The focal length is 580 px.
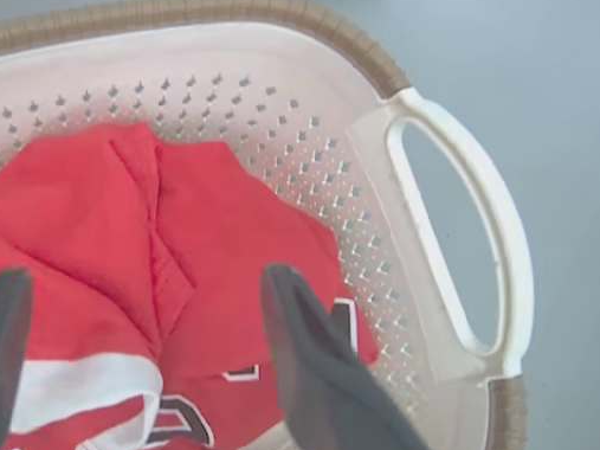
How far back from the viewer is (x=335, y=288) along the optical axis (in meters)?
0.30

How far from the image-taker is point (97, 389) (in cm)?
22.1

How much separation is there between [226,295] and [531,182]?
10.81 inches

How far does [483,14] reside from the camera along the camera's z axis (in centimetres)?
48.0

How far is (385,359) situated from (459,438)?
6.0cm

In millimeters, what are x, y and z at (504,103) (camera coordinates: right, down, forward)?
(142, -86, 466)

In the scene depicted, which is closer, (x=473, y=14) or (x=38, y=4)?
(x=38, y=4)

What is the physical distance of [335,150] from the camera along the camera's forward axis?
294mm

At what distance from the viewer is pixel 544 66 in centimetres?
48.4

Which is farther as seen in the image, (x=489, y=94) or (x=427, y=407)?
(x=489, y=94)

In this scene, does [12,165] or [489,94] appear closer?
[12,165]

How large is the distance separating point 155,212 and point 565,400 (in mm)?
311

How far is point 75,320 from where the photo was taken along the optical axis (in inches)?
9.08

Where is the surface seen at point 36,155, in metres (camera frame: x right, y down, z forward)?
(-0.128, -0.034, 0.267)

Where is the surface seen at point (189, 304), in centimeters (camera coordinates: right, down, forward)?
(-5.0, 3.7, 26.3)

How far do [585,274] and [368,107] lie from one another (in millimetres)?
261

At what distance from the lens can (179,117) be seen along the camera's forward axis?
301 millimetres

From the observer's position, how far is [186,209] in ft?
0.93

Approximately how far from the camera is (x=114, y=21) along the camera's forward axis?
0.23 metres

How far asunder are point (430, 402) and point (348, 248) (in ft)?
0.28

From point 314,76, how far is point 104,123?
0.10 meters
